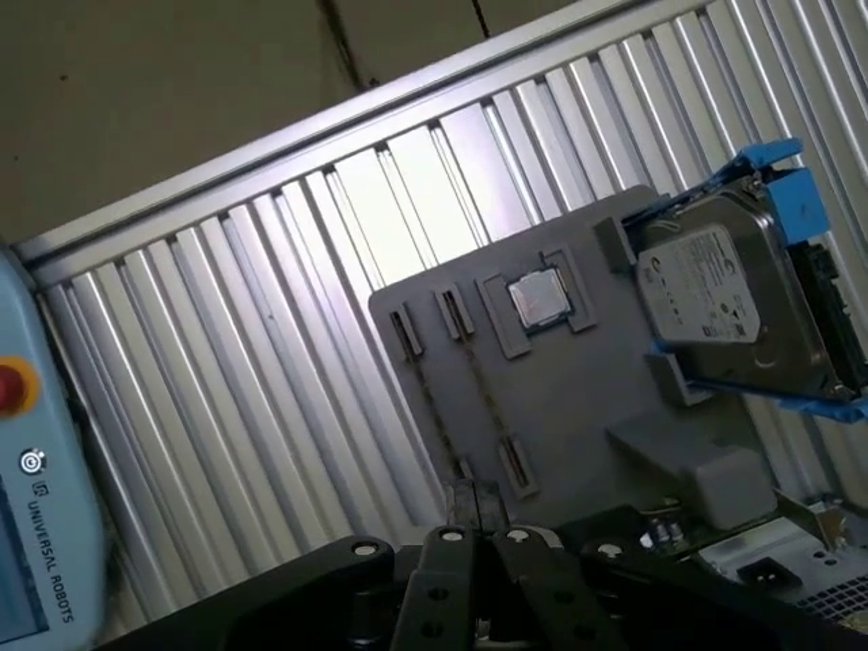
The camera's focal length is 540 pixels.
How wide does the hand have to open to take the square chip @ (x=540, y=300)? 33 mm
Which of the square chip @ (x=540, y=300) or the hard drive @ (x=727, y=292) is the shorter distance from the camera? The hard drive
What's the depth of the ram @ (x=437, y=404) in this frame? 360 mm
